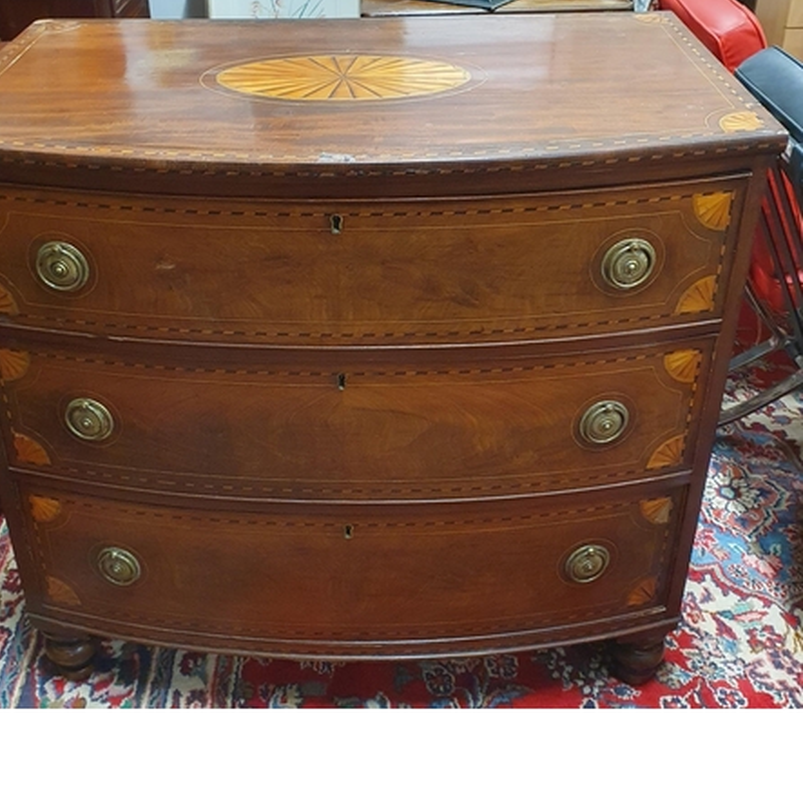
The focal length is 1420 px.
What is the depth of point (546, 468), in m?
1.907
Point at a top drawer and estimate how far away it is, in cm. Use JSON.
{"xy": [345, 265], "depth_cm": 173.3}
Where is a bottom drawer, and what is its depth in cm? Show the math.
Location: (352, 570)
Edge pixels: (26, 575), (667, 570)
Apparent size = √((667 − 26)² + (575 − 570)²) = 641 px
True size ≈ 90.9 cm
Depth = focal length × true size ÷ apparent size = 1420 × 90.9 ÷ 641 = 201.4 cm
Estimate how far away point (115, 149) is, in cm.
170.0
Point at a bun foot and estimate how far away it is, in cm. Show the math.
Location: (637, 658)
Edge pixels: (613, 673), (664, 642)
Apparent size = √((664 − 613)² + (673 − 642)²) = 60 px
True size ≈ 9.0 cm
Depth = focal length × true size ÷ apparent size = 1420 × 9.0 ÷ 60 = 213.0 cm
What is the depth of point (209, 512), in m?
1.949
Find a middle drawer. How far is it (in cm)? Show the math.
Location: (352, 421)
Edge pixels: (4, 421), (695, 421)
Apparent size = 695 − 4 = 691 px
True size ≈ 91.4 cm
Depth = focal length × true size ÷ apparent size = 1420 × 91.4 ÷ 691 = 187.8 cm
